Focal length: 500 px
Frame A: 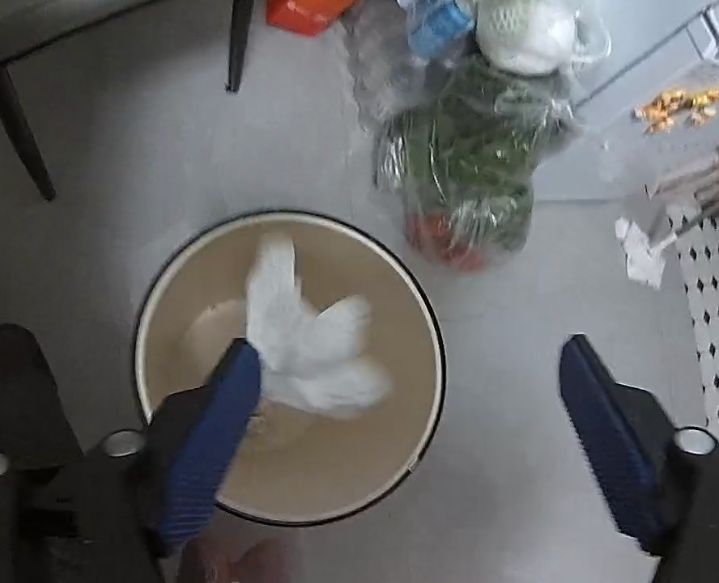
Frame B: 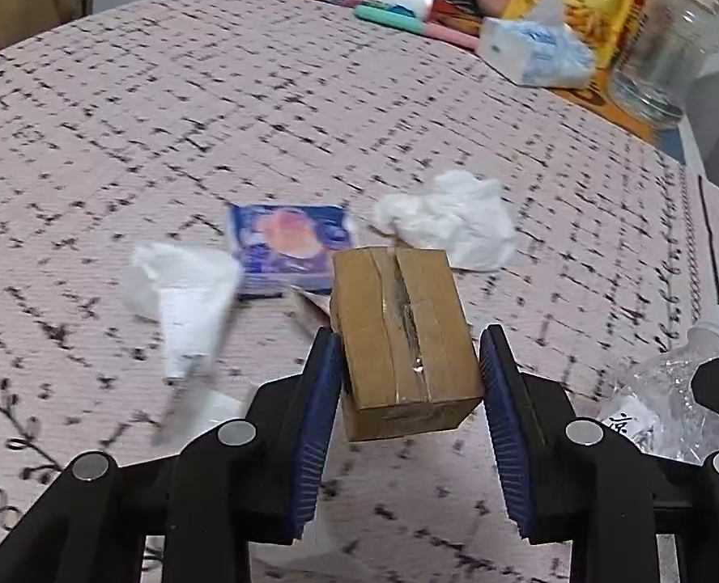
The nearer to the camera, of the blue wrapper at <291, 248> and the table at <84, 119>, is the blue wrapper.
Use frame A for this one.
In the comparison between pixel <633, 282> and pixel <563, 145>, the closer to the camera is pixel <563, 145>.
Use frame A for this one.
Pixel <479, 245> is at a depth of 0.83 m.
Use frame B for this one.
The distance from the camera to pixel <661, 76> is 0.52 m.
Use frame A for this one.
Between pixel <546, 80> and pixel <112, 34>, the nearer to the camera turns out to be pixel <546, 80>.
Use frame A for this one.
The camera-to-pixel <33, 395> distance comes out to 0.39 m.
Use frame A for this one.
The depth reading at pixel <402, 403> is 0.45 m.
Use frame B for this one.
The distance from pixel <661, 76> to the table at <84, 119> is 0.65 m.
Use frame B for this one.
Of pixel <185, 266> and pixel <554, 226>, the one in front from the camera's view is pixel <185, 266>.
